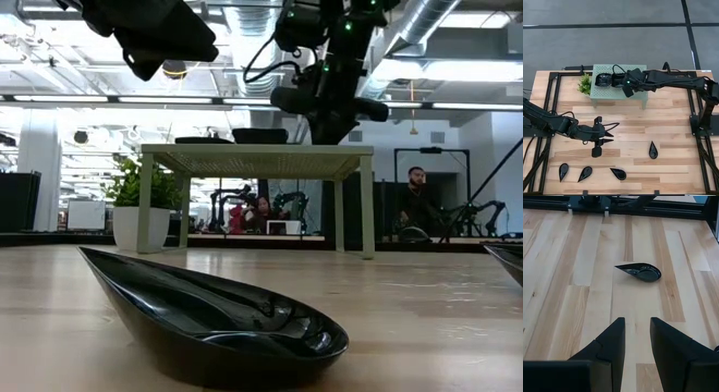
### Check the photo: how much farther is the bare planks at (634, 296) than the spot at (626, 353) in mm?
It's 70 millimeters farther away.

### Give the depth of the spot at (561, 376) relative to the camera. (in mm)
Depth: 36 millimeters.

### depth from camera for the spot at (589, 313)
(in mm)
Somewhere near 311 millimeters.

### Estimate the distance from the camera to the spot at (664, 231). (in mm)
Roughly 495 millimeters from the viewpoint.

